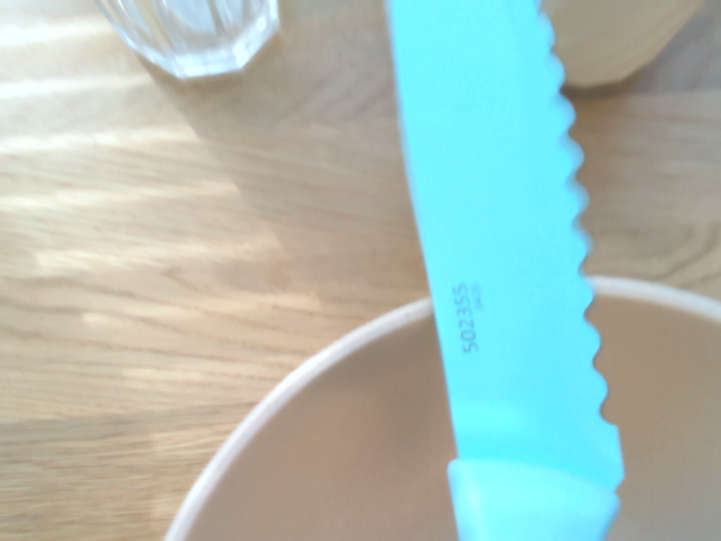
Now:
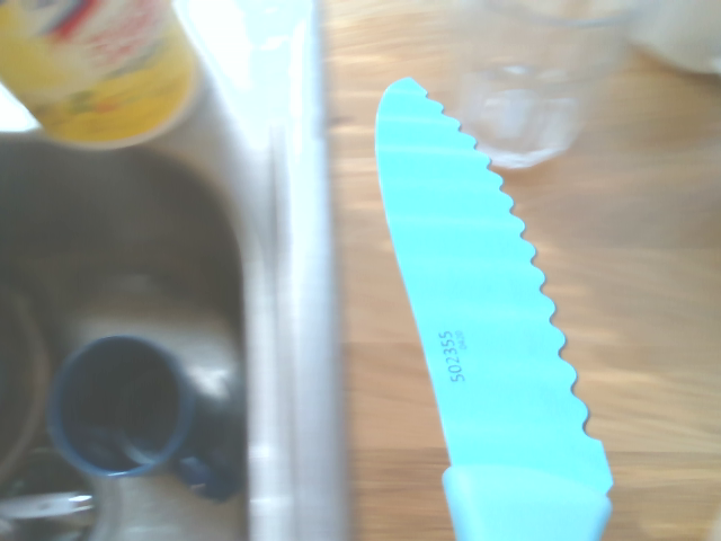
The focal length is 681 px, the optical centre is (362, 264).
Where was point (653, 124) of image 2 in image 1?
out of view
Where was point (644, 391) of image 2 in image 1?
[237, 313]
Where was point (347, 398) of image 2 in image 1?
out of view
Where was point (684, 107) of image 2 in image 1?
out of view
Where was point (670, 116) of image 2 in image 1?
out of view
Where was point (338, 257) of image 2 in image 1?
out of view
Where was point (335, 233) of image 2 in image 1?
out of view
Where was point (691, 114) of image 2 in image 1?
out of view
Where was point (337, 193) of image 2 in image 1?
out of view
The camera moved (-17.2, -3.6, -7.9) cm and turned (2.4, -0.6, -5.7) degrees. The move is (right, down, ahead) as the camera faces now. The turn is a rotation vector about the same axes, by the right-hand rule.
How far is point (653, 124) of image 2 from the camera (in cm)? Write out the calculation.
In image 1: out of view, so can't triangulate
Depth ~ 35.5 cm
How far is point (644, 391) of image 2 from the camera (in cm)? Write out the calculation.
In image 1: (237, 313)
Lens distortion: small
Without the rotation = (237, 313) rotated by (-2.4, 0.6, 5.7) degrees = (238, 329)
Shift in x = 238 - 644 = -406 px
Pixels from centre = 238 - 362 = -124 px
Depth = (focal length * move right - pixels from centre * move ahead) / shift = (681 * (-17.2) - (-124) * (-7.9)) / (-406) = (-11713.2 - 979.6) / (-406) = -12692.8 / (-406) = 31.3 cm
